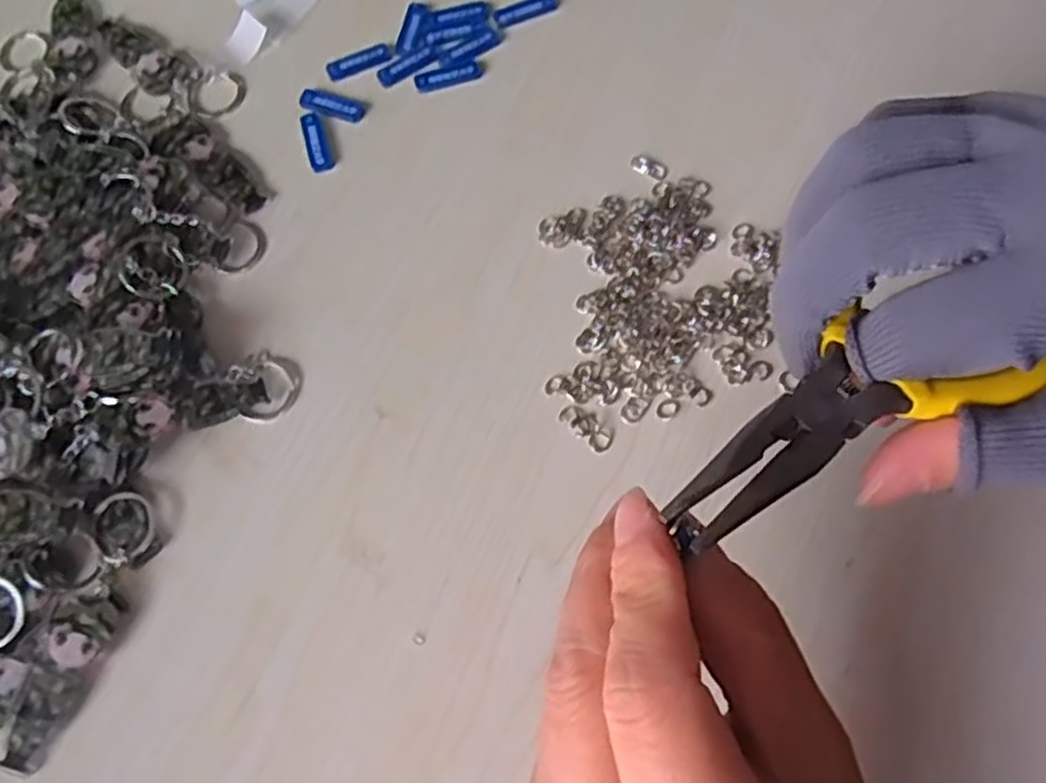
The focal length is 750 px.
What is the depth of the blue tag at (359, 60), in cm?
34.1
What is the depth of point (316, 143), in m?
0.327
